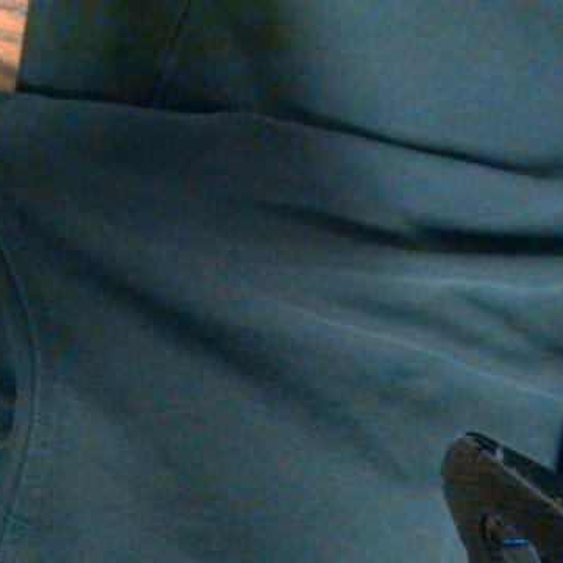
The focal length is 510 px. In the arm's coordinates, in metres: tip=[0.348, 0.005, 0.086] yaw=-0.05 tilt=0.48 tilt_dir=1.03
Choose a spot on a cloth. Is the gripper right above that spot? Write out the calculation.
Cloth: pixel (200, 283)
Where the gripper would land: (141, 362)
Error right in the picture ≈ 0.022 m
Error up in the picture ≈ 0.029 m
Picture right, in the arm's axes = (cos(yaw), sin(yaw)) = (cos(-0.05), sin(-0.05)) = (0.999, -0.050)
Picture up, in the arm's axes = (-sin(yaw), cos(yaw)) = (0.050, 0.999)
Move = error right · picture right + error up · picture up = 0.022 · (0.999, -0.050) + 0.029 · (0.050, 0.999) = (0.023, 0.028) m
New position = tip + move = (0.348, 0.005) + (0.023, 0.028) = (0.371, 0.033) m
Length of the move = √(0.023² + 0.028²) = 0.036 m
Lined up (within 0.02 m)? 0.036 ≥ 0.02, so no
